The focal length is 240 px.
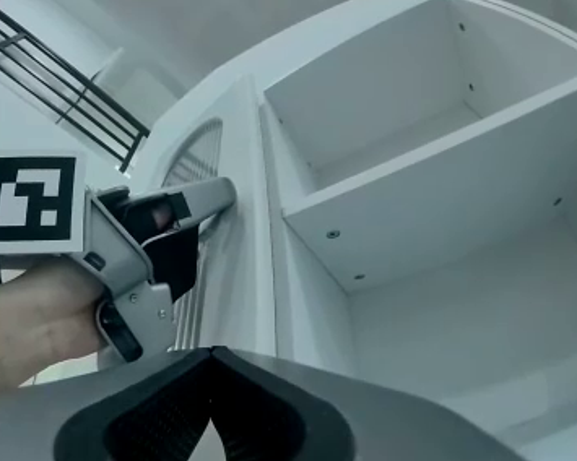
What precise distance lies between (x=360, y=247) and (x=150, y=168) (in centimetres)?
147.9

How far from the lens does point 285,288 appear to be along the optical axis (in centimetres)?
20.4

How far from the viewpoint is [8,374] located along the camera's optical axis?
0.221 ft

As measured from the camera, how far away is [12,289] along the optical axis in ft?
0.254

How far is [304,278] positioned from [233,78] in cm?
161.2

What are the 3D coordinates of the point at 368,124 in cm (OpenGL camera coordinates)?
(17.8, 22.4, -52.2)

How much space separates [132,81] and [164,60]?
1.838 ft

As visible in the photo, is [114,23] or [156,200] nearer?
[156,200]

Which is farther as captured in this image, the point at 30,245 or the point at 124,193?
the point at 124,193

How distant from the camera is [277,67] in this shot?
3.709ft

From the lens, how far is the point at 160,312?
14.3 cm

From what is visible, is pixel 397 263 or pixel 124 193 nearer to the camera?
pixel 124 193

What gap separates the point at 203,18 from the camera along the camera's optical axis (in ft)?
10.353

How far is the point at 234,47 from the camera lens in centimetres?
370.2

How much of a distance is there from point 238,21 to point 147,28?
156.7cm

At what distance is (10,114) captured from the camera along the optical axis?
773 millimetres

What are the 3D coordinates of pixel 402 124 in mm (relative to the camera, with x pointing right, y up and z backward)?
(259, 228, -529)
